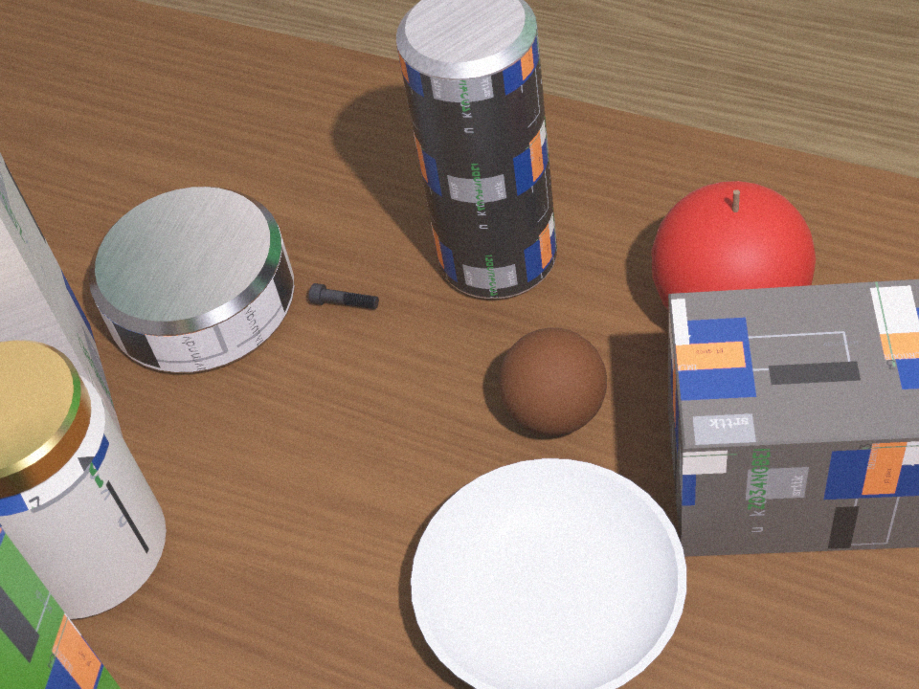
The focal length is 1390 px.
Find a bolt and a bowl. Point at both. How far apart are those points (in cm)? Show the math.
Bolt: pixel (341, 297), depth ≈ 60.9 cm
Bowl: pixel (549, 578), depth ≈ 51.7 cm
Offset across the image ≈ 13.7 cm
Depth offset = 60.9 - 51.7 = 9.2 cm
Straight-line distance = √(offset across the image² + depth offset²) = √(13.7² + 9.2²) = 16.5 cm
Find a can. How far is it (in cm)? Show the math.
Location: (192, 279)
Opposite edges: (103, 318), (282, 241)
Size in the image = √((282 - 103)² + (318 - 241)²) = 195 px
True size ≈ 8.2 cm
Distance from the camera = focal length · true size / size in the image = 1390 · 8.2 / 195 = 58.5 cm
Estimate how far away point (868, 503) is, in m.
0.487
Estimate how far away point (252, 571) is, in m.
0.538
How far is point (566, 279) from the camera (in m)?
0.609
